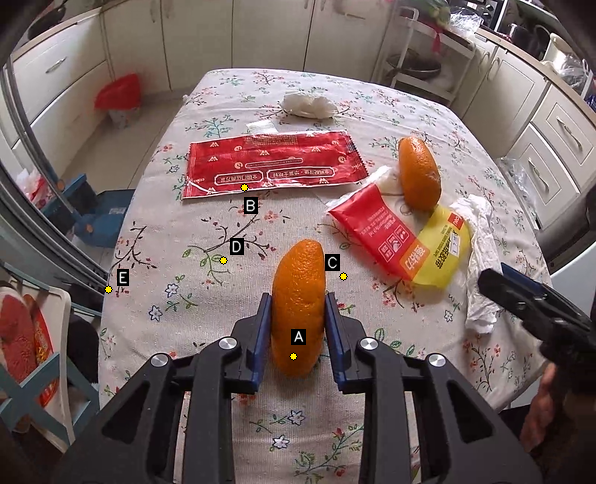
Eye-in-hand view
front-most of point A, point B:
Point A
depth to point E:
4.5 inches
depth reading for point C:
5.7 inches
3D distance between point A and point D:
2.9 inches
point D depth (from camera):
5.5 inches
